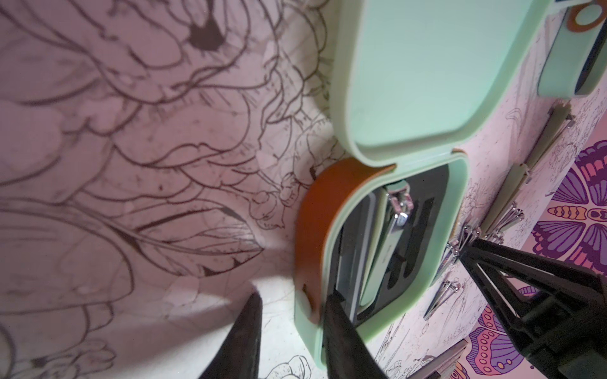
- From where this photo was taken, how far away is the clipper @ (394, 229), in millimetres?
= 102
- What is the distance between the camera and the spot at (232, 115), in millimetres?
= 64
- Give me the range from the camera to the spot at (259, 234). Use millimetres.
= 84
